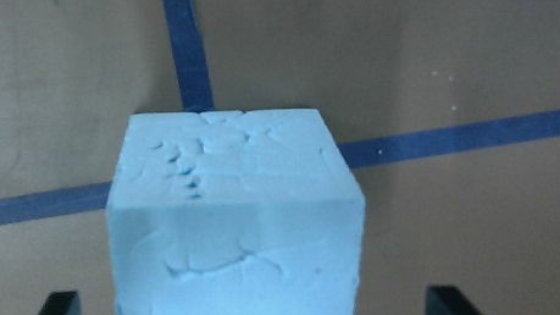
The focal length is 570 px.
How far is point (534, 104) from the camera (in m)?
0.19
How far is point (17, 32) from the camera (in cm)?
17.4
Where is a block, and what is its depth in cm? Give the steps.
Location: (236, 257)
Endpoints: (110, 249), (360, 249)
Span in the image = 360 − 110 = 250 px
Real span ≈ 5.8 cm
Depth = focal length × real span ÷ span in the image = 570 × 5.8 ÷ 250 = 13.2 cm
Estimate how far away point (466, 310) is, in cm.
12.9
